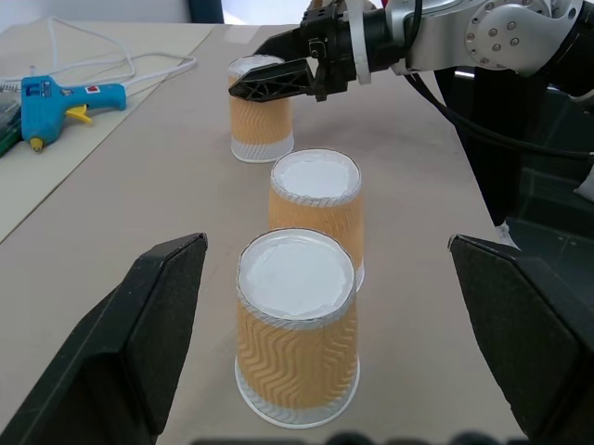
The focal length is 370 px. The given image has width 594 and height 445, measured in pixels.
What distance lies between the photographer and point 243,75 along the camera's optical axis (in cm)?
31.5

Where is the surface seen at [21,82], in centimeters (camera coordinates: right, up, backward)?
(-31.2, 16.2, -41.0)

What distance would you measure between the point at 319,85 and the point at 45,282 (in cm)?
25.7

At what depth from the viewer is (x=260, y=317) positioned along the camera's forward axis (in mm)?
144

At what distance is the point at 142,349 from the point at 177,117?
0.422 m

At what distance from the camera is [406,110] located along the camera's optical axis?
0.443m

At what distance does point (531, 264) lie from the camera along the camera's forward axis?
0.242 feet

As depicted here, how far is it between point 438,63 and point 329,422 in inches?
10.92

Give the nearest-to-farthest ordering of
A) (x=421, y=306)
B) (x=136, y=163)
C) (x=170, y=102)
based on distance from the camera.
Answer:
(x=421, y=306) < (x=136, y=163) < (x=170, y=102)

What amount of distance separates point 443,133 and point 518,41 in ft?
0.444

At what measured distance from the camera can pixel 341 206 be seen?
197 millimetres

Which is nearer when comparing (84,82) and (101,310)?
(101,310)

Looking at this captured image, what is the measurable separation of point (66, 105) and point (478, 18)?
42.1 centimetres

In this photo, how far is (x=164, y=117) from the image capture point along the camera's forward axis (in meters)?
0.439

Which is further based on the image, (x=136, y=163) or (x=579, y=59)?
(x=136, y=163)

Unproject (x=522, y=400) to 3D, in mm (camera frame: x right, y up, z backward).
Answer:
(44, -35, -71)

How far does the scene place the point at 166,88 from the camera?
501 millimetres

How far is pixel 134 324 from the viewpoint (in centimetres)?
6.1

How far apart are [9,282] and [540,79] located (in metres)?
0.434

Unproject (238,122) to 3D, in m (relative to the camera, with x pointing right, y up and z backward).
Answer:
(-0.055, 0.097, -0.350)

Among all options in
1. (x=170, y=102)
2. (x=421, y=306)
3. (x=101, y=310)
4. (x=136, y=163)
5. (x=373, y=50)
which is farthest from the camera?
(x=170, y=102)

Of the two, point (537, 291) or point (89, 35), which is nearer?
point (537, 291)

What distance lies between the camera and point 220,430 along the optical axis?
0.606 ft
